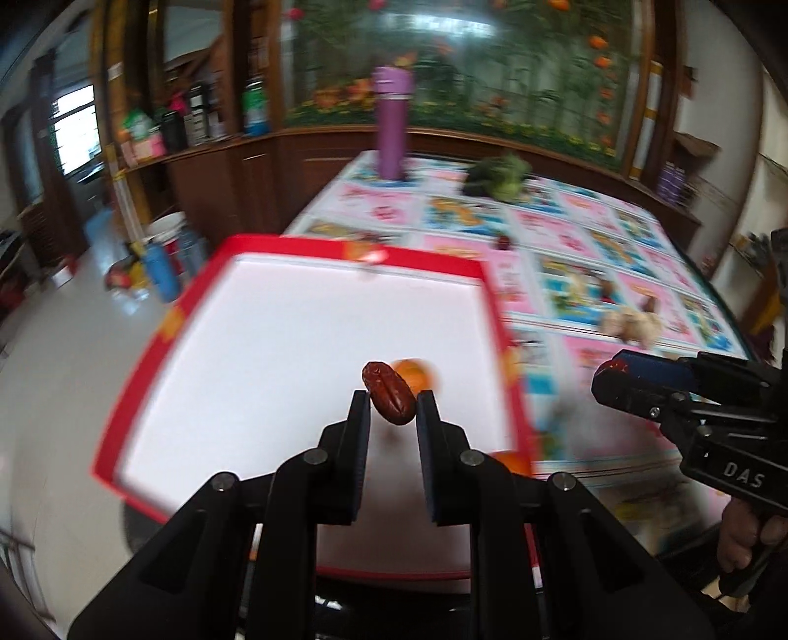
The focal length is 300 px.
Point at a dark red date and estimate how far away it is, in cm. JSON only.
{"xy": [389, 392], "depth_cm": 11.9}
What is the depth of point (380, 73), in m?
0.381
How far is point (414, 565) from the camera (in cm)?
12.0
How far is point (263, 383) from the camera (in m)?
0.190
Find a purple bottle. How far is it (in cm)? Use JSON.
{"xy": [392, 83], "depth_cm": 39.0}
